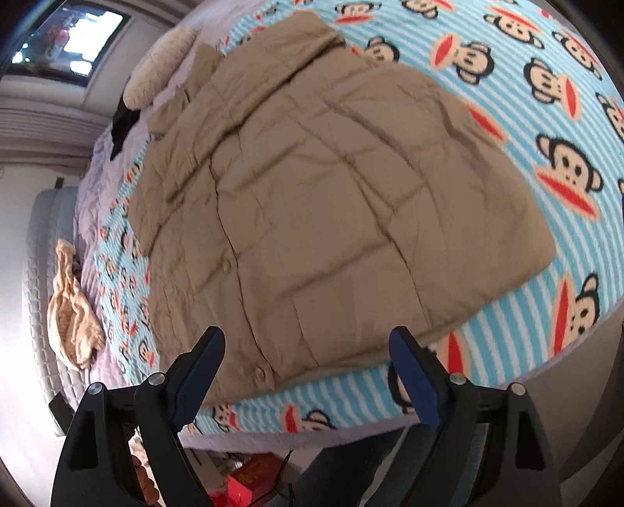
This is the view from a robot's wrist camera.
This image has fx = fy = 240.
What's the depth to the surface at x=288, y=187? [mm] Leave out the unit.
214
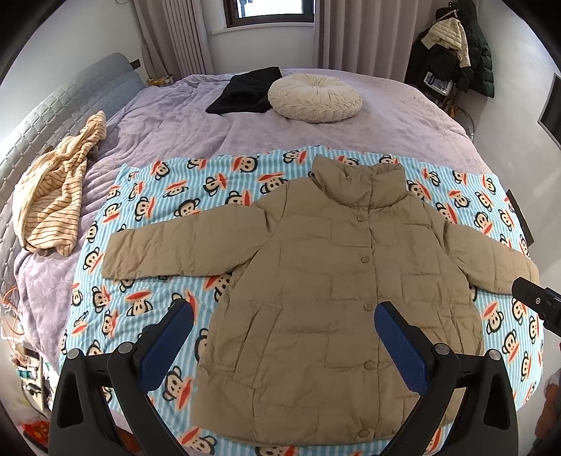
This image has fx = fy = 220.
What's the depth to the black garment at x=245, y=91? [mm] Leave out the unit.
778
